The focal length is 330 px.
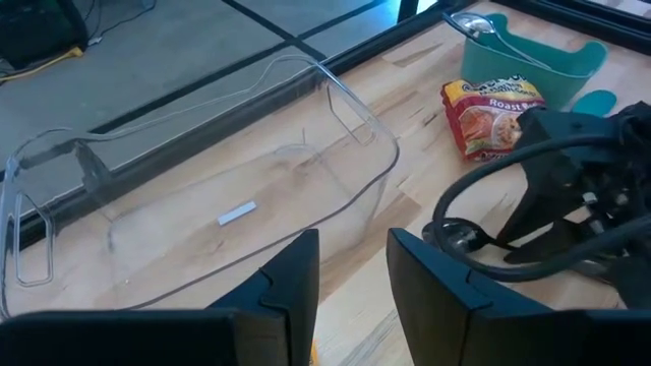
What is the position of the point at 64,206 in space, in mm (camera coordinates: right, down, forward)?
(-256, 20, 316)

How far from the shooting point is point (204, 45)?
2268 mm

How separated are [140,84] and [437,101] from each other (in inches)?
82.58

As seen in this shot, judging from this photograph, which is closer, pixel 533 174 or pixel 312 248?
pixel 312 248

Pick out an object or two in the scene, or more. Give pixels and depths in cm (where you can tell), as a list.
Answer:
- red noodle packet [488, 116]: 34.0 cm
- teal holder [529, 56]
- clear plastic container [203, 203]

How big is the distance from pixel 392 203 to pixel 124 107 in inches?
79.96

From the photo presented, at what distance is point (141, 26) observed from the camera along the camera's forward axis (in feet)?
8.060

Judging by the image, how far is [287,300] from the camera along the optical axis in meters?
0.061

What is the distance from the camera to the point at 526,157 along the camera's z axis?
19.5 cm

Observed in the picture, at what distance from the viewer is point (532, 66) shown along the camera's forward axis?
0.379m

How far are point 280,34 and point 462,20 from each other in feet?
7.026

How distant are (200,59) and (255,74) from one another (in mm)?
435

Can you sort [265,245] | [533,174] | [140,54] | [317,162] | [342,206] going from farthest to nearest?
[140,54] → [317,162] → [342,206] → [265,245] → [533,174]

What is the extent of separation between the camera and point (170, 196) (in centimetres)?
34.6

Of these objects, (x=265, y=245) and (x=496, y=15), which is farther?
(x=496, y=15)

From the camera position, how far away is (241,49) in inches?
87.23

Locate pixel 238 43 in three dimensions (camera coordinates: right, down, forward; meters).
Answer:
(-0.615, -0.988, 2.263)

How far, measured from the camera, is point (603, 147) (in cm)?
19.8
